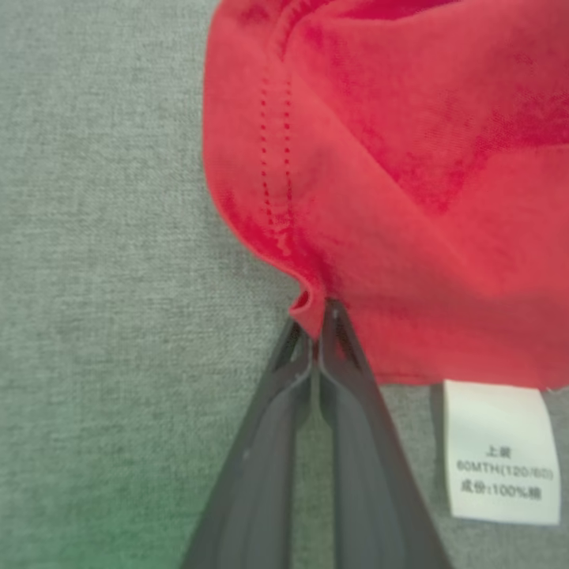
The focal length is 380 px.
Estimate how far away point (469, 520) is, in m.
0.093
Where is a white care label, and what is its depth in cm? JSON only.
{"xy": [502, 465], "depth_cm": 9.5}
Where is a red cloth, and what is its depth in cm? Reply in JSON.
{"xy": [487, 164], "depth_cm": 12.4}
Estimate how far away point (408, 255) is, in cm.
10.0
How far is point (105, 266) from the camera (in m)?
0.100
